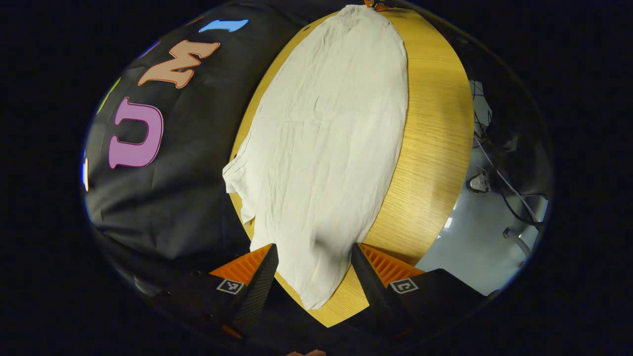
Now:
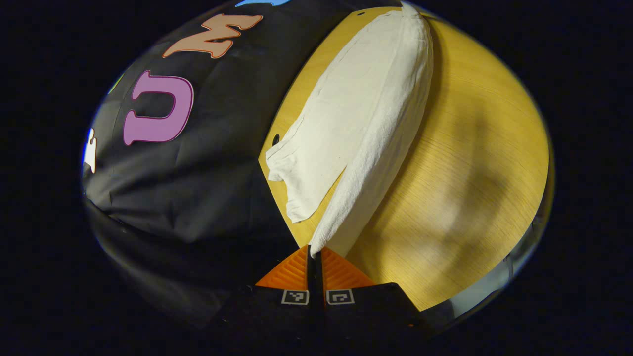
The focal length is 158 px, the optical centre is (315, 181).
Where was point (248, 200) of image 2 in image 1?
[219, 220]
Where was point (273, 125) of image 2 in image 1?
[232, 147]
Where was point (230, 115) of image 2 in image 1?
[194, 141]
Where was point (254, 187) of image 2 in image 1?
[223, 207]
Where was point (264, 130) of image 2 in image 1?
[225, 152]
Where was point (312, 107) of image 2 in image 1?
[254, 124]
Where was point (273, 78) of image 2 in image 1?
[228, 104]
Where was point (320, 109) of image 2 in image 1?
[259, 124]
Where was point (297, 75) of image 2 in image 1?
[249, 100]
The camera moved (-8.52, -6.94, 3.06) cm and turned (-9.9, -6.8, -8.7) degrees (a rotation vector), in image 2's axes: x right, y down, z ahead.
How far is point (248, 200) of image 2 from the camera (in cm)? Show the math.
In image 1: (219, 220)
Lens distortion: too large to triangulate
Depth by eye: about 64.7 cm
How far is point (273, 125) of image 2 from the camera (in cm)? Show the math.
In image 1: (232, 147)
Lens distortion: too large to triangulate
Depth by eye: about 56.1 cm
